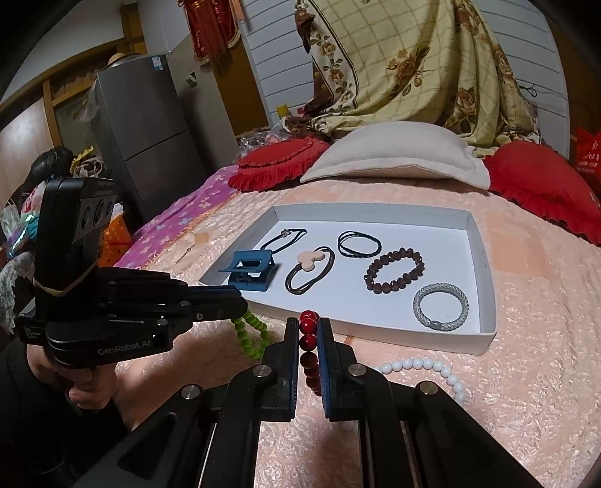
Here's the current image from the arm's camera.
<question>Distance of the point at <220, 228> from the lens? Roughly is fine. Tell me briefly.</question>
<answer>That's 49 centimeters.</answer>
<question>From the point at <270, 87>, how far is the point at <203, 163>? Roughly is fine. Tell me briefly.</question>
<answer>The distance is about 88 centimeters.</answer>
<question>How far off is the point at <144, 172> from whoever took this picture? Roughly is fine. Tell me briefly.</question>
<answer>The camera is 109 centimeters from the point at <144, 172>.</answer>
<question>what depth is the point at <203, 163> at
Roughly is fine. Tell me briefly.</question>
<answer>Maybe 166 centimeters.</answer>
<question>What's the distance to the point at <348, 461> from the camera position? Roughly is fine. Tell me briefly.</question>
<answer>12 centimeters, roughly.</answer>
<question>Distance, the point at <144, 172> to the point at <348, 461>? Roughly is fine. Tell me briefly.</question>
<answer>It's about 157 centimeters.</answer>
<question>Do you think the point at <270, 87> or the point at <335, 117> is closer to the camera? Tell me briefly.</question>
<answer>That would be the point at <335, 117>.</answer>
